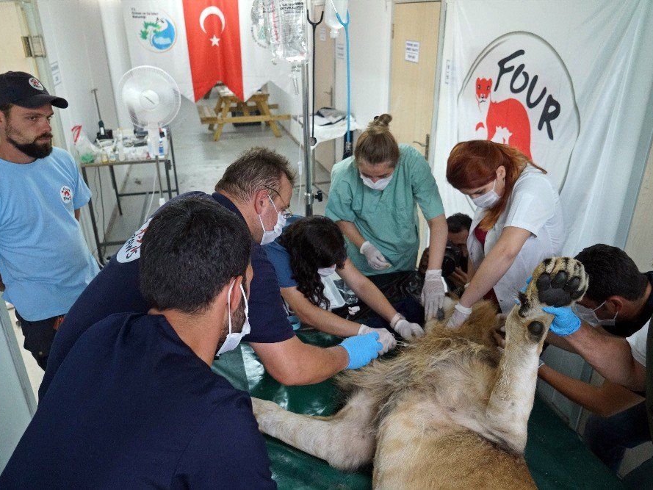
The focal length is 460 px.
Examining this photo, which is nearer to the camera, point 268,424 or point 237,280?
point 237,280

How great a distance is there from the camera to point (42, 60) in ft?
11.3

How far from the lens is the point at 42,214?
6.60 feet

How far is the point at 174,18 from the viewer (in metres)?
5.22

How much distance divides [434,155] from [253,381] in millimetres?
2657

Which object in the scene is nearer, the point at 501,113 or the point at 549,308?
the point at 549,308

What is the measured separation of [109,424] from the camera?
2.61ft

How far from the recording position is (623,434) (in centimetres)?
182

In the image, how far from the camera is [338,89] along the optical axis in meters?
5.93

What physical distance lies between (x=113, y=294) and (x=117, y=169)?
5449 mm

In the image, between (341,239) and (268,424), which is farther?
(341,239)

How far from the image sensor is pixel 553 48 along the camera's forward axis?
7.90 feet

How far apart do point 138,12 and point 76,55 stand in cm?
103

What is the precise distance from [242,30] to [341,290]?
165 inches

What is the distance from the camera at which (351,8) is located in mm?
5298

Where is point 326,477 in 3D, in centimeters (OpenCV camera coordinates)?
(0, 73, 144)

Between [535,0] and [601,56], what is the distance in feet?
2.03

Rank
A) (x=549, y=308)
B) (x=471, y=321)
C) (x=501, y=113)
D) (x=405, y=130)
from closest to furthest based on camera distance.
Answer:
1. (x=549, y=308)
2. (x=471, y=321)
3. (x=501, y=113)
4. (x=405, y=130)

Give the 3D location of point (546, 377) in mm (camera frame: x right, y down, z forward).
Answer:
(810, 491, 1695)

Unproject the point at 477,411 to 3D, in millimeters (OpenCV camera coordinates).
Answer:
(491, 544, 1498)

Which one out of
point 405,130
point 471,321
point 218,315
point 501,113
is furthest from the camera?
point 405,130

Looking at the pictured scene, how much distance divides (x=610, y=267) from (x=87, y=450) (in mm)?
1563

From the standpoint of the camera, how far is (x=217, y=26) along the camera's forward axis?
5.32 m
